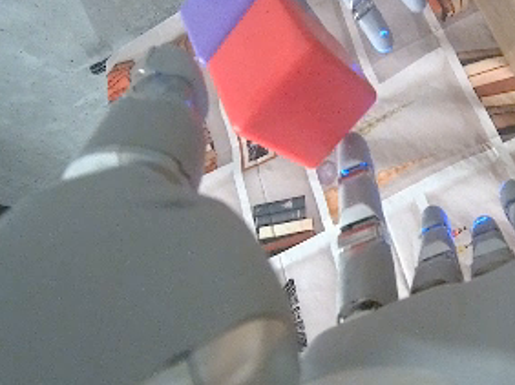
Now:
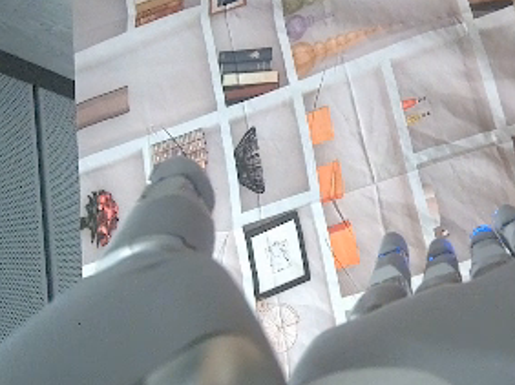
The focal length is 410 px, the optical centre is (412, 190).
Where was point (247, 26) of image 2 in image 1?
[279, 177]
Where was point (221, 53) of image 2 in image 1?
[256, 207]
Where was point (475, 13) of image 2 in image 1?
[503, 137]
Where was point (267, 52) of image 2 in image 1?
[300, 200]
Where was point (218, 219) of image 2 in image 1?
out of view
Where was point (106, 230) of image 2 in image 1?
out of view
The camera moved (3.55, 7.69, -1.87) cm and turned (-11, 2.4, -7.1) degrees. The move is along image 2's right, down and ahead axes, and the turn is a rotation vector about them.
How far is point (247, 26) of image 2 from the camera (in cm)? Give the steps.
Match in image 1: (279, 177)
Lens distortion: small, but non-square pixels can throw off triangulation
Depth by eye ≈ 72.9 cm
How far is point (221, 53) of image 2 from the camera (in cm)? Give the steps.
Match in image 1: (256, 207)
Lens distortion: small, but non-square pixels can throw off triangulation
Depth by eye ≈ 72.8 cm
